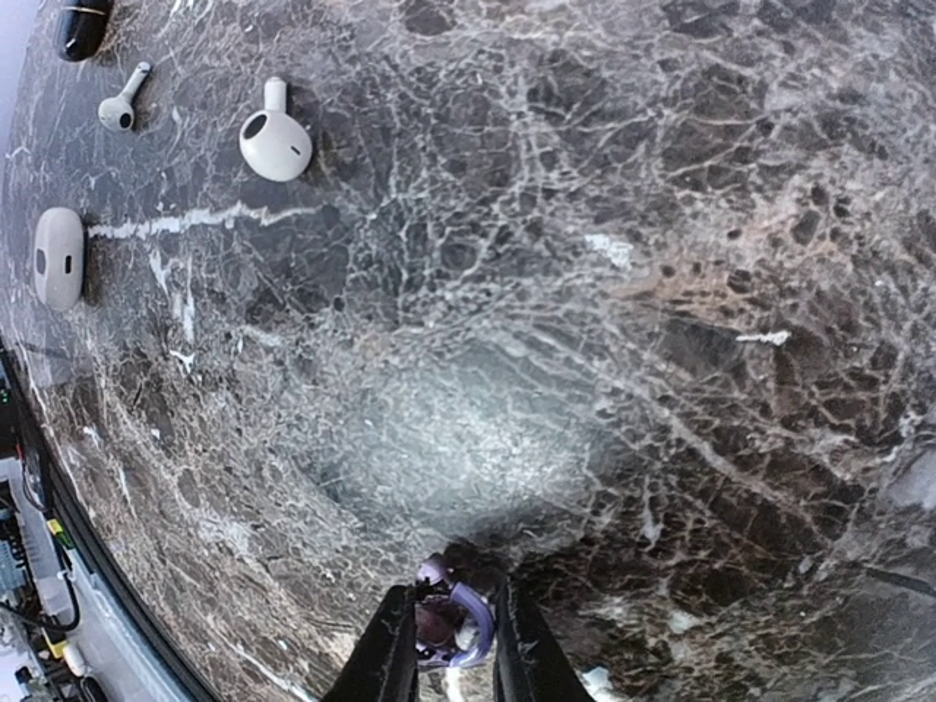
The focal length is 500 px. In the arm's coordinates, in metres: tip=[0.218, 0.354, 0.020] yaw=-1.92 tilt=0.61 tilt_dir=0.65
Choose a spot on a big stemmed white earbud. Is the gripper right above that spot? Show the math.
Big stemmed white earbud: at (275, 142)
Where the gripper would land: (463, 598)
Gap right in the image ≈ -0.044 m
Gap up in the image ≈ 0.098 m
Image right, in the arm's axes = (cos(yaw), sin(yaw)) = (cos(-1.92), sin(-1.92)) = (-0.342, -0.940)
Image up, in the arm's axes = (-sin(yaw), cos(yaw)) = (0.940, -0.342)
Move = gap right * image right + gap up * image up = -0.044 * (-0.342, -0.940) + 0.098 * (0.940, -0.342) = (0.107, 0.008) m
New position = tip + move = (0.218, 0.354) + (0.107, 0.008) = (0.325, 0.362) m
Length of the move = sqrt(0.107^2 + 0.008^2) = 0.107 m
Lined up (within 0.02 m)? 0.107 >= 0.02, so no
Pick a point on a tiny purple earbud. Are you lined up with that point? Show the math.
Tiny purple earbud: at (443, 626)
Where the gripper would land: (463, 598)
Gap right in the image ≈ -0.004 m
Gap up in the image ≈ -0.008 m
Image right, in the arm's axes = (cos(yaw), sin(yaw)) = (cos(-1.92), sin(-1.92)) = (-0.342, -0.940)
Image up, in the arm's axes = (-sin(yaw), cos(yaw)) = (0.940, -0.342)
Move = gap right * image right + gap up * image up = -0.004 * (-0.342, -0.940) + (-0.008) * (0.940, -0.342) = (-0.006, 0.006) m
New position = tip + move = (0.218, 0.354) + (-0.006, 0.006) = (0.212, 0.360) m
Length of the move = sqrt((-0.006)^2 + 0.006^2) = 0.008 m
Lined up (within 0.02 m)? 0.008 < 0.02, so yes
